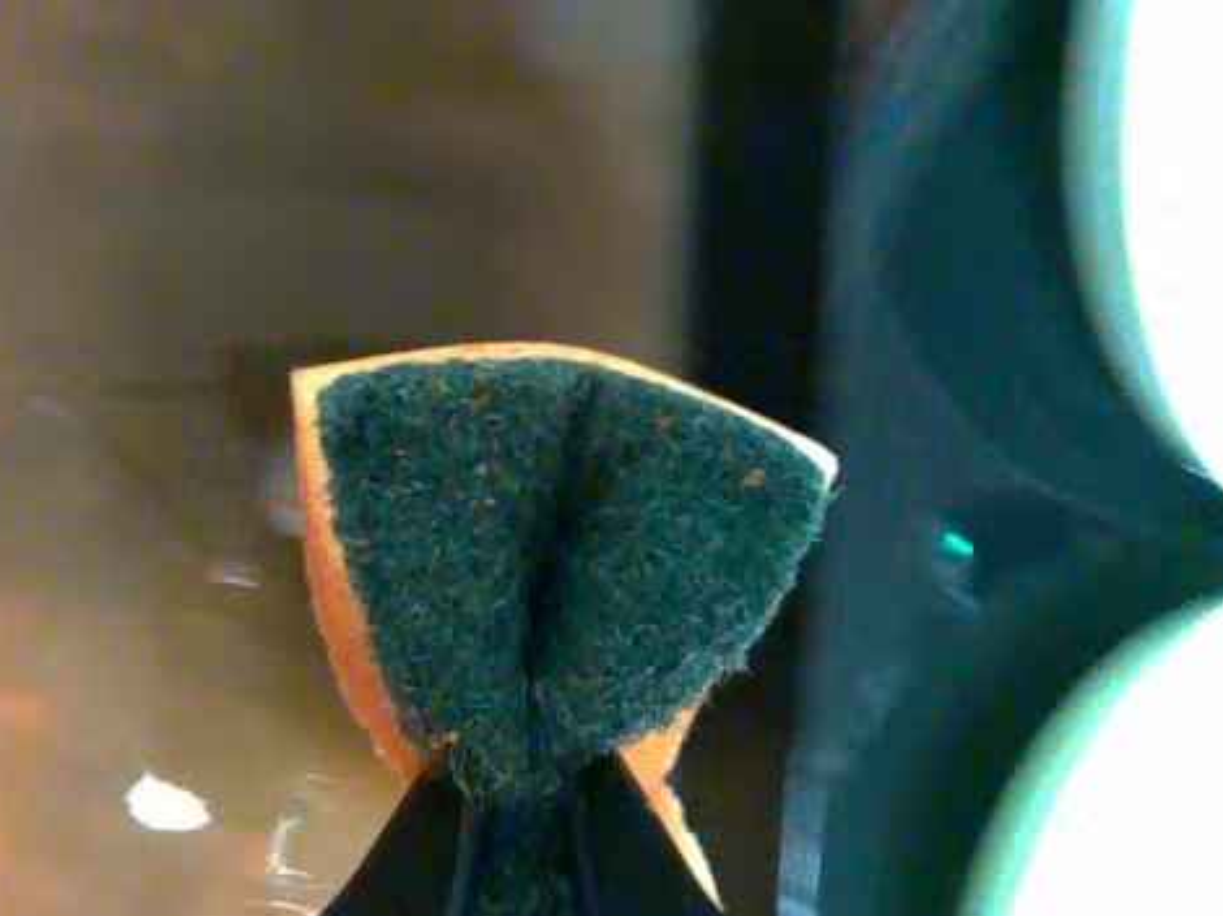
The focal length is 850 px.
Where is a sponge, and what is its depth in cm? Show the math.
Pixel: (563, 511)
Opposite edges: (329, 652), (767, 618)
Size in the image = sqrt((767 - 329)**2 + (652 - 618)**2) = 439 px
Real size ~ 5.0 cm
Depth = focal length * real size / size in the image = 850 * 5.0 / 439 = 9.7 cm
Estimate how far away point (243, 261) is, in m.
0.12
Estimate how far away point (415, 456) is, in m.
0.09
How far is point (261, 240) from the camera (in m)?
0.12
